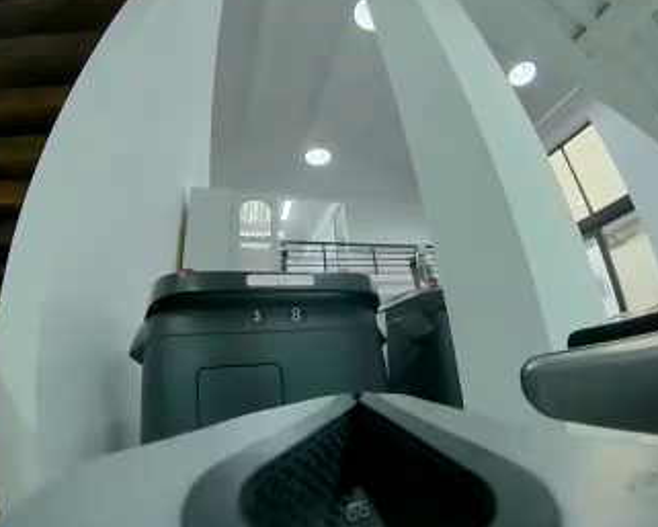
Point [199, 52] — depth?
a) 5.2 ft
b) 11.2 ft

a

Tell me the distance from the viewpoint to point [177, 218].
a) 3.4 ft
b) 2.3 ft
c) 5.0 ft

c

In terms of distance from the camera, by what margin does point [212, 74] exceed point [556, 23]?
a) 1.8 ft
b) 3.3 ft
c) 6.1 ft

b

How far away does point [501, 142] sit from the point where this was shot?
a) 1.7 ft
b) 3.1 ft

a

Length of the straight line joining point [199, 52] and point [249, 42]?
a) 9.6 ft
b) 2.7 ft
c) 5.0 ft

a

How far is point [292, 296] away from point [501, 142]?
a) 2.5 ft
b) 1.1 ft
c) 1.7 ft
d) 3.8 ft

c

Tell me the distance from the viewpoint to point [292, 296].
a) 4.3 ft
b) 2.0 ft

b

